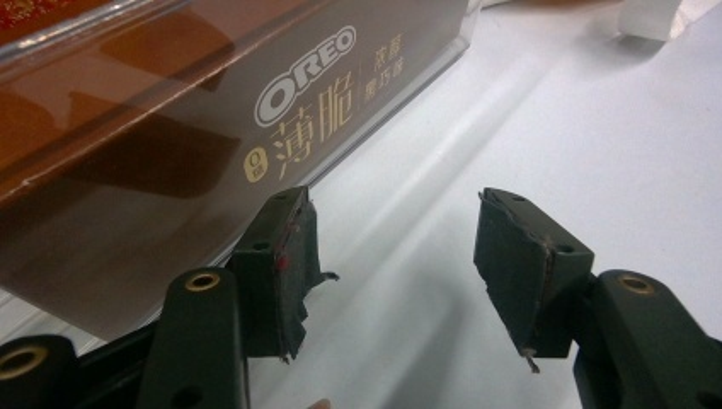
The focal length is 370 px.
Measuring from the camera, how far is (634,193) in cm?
14.1

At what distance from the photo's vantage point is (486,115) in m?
0.162

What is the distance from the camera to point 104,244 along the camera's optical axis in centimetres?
7.7

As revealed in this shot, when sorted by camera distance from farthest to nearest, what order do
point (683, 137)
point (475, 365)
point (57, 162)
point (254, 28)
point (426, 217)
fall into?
point (683, 137), point (426, 217), point (475, 365), point (254, 28), point (57, 162)

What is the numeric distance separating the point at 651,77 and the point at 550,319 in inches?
6.98

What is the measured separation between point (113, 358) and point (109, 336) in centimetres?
4.2

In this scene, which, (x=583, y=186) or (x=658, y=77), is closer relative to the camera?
(x=583, y=186)

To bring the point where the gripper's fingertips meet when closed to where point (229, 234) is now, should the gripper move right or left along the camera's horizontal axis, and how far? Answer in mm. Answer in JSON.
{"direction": "left", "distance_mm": 47}

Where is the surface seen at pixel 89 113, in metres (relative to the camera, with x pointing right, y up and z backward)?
(-0.048, 0.016, -0.065)

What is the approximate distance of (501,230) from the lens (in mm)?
80

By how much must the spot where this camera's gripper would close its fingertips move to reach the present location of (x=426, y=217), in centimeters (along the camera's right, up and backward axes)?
(1.3, -0.2, -2.0)

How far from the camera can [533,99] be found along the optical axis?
16.9 cm

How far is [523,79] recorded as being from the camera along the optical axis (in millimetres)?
177

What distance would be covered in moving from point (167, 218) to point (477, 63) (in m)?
0.158

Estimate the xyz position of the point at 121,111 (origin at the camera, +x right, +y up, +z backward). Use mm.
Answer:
(-44, 17, -68)

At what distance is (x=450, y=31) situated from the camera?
0.166 meters

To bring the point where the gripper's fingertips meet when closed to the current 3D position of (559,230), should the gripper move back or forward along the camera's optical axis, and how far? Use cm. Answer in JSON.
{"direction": "back", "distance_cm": 3.9}

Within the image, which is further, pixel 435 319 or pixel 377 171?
pixel 377 171

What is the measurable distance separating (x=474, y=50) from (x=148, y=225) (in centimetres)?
17.1

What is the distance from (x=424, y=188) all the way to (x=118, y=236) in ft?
0.319

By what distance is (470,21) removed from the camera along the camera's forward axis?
0.183 m

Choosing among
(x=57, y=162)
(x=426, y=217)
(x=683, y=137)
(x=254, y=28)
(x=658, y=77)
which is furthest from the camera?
(x=658, y=77)

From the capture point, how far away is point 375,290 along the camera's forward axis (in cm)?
11.5

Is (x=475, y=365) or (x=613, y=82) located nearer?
(x=475, y=365)

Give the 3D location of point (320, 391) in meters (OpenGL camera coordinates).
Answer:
(-0.011, -0.050, -0.099)

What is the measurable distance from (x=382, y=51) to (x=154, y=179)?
0.277 ft

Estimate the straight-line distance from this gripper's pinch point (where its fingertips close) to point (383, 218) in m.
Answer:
0.019
